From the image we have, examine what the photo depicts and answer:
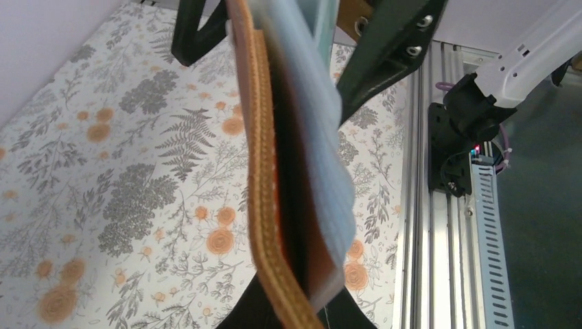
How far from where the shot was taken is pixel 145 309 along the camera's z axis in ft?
1.283

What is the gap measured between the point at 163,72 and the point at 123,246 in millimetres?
359

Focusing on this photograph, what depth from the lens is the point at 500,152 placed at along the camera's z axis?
0.547 meters

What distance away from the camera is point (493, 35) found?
0.671 meters

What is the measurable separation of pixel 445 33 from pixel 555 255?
0.509 meters

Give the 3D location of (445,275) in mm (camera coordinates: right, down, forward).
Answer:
(227, 166, 436)

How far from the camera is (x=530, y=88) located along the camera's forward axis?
0.386 meters

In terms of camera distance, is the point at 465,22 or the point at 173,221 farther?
the point at 465,22

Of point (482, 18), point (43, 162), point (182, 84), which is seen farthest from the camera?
point (482, 18)

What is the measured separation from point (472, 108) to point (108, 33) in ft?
2.440

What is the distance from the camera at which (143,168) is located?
49.6 centimetres

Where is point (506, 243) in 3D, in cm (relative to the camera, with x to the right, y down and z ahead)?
(33.9, 12.7, 46.5)

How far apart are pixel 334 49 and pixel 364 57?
1.945 feet

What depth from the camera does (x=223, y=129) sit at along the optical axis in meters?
0.547

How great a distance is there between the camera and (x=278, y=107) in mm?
70

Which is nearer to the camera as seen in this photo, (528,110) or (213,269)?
(213,269)

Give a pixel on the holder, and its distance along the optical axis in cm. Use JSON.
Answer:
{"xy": [264, 171], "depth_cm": 6.0}
